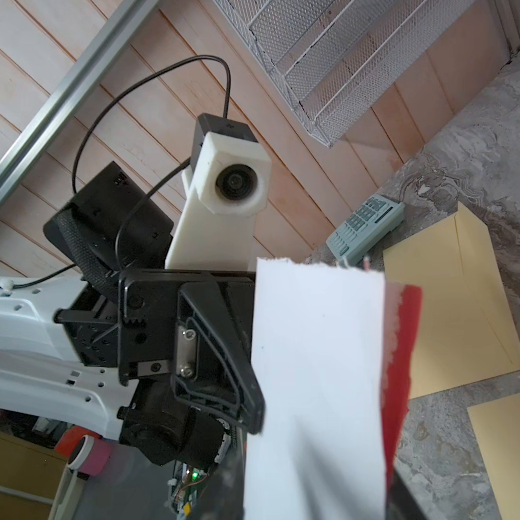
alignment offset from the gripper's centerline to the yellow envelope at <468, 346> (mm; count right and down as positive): [+153, +101]
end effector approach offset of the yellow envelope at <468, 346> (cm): 19.2
